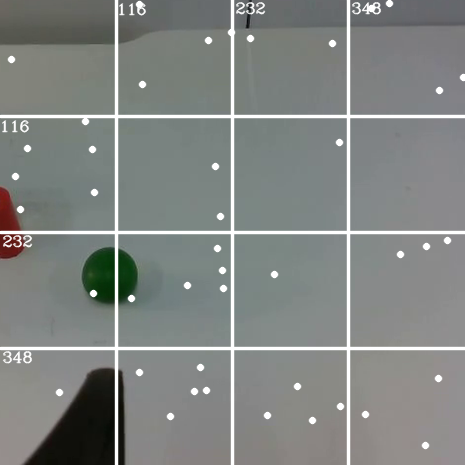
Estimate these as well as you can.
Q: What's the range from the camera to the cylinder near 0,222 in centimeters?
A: 47.7 cm
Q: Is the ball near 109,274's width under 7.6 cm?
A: yes
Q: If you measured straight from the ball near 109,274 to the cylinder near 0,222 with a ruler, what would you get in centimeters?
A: 9.9 cm
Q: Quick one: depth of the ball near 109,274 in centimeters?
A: 45.5 cm
